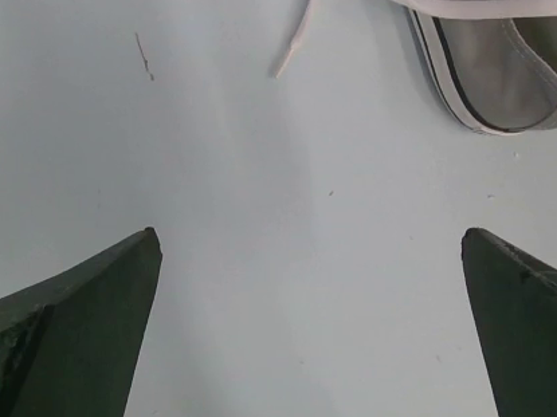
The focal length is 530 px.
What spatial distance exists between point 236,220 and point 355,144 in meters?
0.078

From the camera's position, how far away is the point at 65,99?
0.869ft

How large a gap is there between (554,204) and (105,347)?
293mm

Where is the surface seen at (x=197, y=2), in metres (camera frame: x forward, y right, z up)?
(0.266, -0.041, 0.106)

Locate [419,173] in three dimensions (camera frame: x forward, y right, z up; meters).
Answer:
(0.301, 0.082, 0.020)

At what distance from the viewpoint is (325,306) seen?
1.001 ft

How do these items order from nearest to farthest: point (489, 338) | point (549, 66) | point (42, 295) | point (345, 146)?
1. point (42, 295)
2. point (489, 338)
3. point (549, 66)
4. point (345, 146)

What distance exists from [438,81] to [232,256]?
0.148 metres

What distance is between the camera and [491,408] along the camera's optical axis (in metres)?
0.333

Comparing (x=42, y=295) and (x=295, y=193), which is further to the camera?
(x=295, y=193)

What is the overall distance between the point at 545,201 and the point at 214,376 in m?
0.225

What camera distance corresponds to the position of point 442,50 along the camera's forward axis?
26.5 centimetres

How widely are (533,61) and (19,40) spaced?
249 mm

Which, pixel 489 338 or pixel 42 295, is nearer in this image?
pixel 42 295

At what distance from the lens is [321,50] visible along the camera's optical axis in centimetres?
27.9

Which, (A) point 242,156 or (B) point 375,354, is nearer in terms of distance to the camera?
(A) point 242,156

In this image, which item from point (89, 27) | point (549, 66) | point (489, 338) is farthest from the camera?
point (89, 27)

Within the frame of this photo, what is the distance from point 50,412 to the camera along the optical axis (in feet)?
0.309

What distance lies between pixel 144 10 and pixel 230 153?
0.276ft

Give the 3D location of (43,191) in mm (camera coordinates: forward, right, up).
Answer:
(271, -118, 9)

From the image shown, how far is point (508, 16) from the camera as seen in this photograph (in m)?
0.242

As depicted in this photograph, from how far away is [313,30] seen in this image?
0.277m

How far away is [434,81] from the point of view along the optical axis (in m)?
0.283
